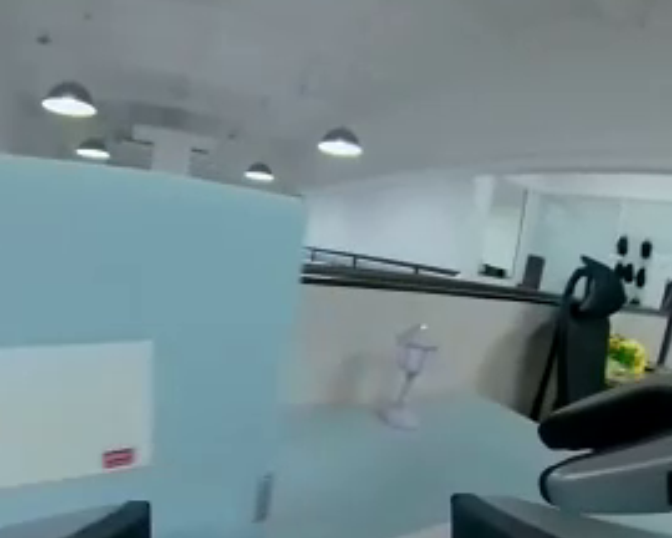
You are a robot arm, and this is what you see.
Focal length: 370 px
which farther the spot at pixel (426, 58) vs the spot at pixel (616, 125): The spot at pixel (426, 58).
camera depth of the spot at pixel (561, 469): 0.16 m.
distance the spot at pixel (616, 125) to the spot at pixel (516, 217): 2.41 m.
the spot at pixel (511, 120) depth (from camera): 3.66 m.
direct distance the spot at pixel (70, 75)–the spot at pixel (260, 434): 5.69 m.
